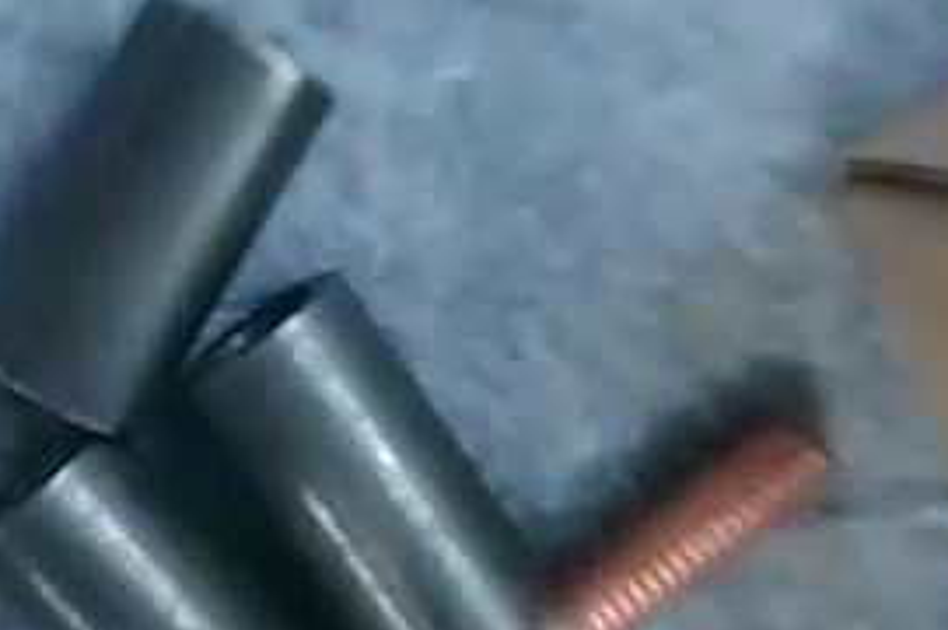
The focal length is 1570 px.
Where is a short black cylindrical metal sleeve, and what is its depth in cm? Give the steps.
Location: (134, 222)
Edge pixels: (31, 397), (245, 36)
Size in the image = √((245 - 31)² + (397 - 36)²) = 420 px
Real size ≈ 3.3 cm
Distance = focal length × real size / size in the image = 1570 × 3.3 / 420 = 12.3 cm
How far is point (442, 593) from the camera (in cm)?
13.2
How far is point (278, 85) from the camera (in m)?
0.123
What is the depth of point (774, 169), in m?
0.140
